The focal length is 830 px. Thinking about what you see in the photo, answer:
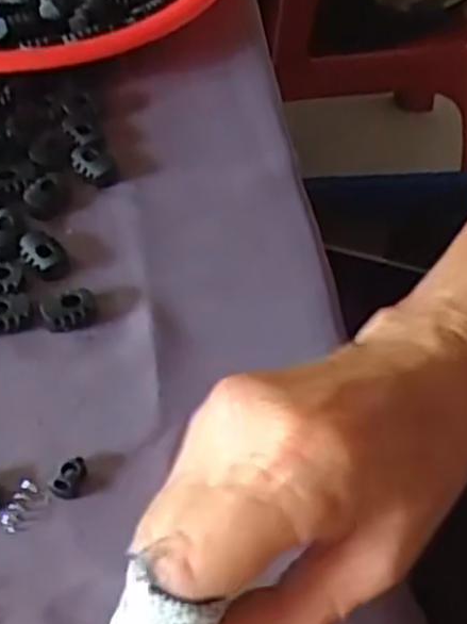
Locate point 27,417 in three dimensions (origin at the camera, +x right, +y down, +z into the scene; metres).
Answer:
(-0.079, 0.041, 0.316)

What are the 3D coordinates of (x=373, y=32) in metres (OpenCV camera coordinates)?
(0.119, -0.236, 0.744)

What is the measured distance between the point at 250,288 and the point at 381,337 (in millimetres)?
123

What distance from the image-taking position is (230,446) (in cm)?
20.1

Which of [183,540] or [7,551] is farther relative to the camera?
[7,551]

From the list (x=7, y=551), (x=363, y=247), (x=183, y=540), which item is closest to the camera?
(x=183, y=540)

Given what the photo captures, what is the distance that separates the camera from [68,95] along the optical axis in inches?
16.29

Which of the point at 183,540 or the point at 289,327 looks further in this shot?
the point at 289,327

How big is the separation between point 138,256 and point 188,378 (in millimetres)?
67

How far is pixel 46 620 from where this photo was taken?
268 mm

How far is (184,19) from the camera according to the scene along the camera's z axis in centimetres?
43.9

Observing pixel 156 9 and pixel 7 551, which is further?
pixel 156 9

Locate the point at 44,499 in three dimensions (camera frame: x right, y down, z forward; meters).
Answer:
(-0.068, 0.068, 0.294)

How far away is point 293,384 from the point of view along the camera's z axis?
209mm

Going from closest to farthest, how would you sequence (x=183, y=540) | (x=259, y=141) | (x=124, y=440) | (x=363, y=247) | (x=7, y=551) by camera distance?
(x=183, y=540) < (x=7, y=551) < (x=124, y=440) < (x=259, y=141) < (x=363, y=247)

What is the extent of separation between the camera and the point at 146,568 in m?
0.184

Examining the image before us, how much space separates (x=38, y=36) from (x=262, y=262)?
0.163 metres

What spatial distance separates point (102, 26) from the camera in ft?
1.409

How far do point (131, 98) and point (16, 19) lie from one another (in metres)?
0.066

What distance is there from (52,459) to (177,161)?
0.170 metres

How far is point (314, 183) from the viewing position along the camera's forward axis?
0.757 meters

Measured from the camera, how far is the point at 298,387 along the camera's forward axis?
208mm

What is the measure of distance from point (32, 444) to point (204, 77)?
22.6 cm
